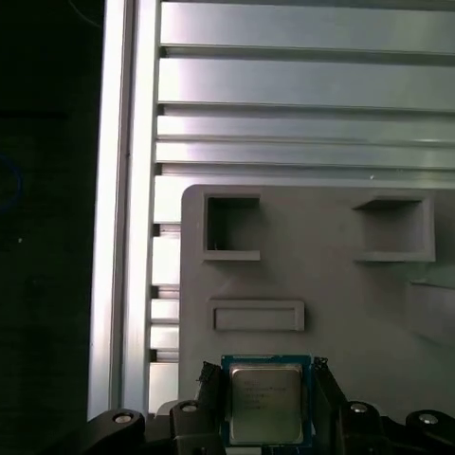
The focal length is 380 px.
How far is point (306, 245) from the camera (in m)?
0.236
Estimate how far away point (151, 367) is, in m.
0.236
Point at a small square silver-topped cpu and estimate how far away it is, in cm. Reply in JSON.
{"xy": [266, 389], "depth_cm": 14.4}
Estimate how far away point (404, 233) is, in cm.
22.5
